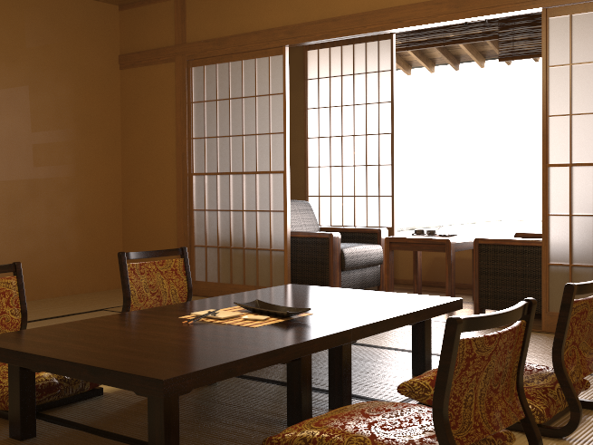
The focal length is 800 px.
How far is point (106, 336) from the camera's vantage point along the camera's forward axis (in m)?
2.86

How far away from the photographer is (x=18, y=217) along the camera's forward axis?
6.18 metres

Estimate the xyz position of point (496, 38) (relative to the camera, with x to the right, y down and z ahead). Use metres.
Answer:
(1.68, -1.55, 6.84)

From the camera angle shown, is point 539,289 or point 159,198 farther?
point 159,198

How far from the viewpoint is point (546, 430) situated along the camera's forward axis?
290 centimetres

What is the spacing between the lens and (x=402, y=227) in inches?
391

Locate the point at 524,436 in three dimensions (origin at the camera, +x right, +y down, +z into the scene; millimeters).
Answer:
(802, 753, 2904)

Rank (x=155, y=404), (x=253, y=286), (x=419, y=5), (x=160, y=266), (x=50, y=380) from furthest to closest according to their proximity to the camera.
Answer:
(x=253, y=286) > (x=419, y=5) > (x=160, y=266) > (x=50, y=380) > (x=155, y=404)

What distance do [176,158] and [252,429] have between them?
13.1 feet

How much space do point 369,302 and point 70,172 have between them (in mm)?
3712

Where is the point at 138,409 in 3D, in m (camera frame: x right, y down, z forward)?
(-0.64, 0.75, 3.22)

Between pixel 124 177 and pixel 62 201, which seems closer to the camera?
pixel 62 201

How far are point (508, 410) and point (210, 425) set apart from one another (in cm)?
114

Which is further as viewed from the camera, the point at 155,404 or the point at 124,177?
the point at 124,177

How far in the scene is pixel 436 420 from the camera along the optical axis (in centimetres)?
216

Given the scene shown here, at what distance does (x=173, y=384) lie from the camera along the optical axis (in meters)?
2.25

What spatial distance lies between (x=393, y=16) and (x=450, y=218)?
7291 millimetres

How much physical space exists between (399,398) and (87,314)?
2941 millimetres

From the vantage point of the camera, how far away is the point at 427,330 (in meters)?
3.78

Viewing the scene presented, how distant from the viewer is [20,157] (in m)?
6.18

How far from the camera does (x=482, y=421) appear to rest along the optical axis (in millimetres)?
2262

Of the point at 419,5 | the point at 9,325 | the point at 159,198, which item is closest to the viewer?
the point at 9,325

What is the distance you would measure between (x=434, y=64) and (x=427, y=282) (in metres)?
2.89
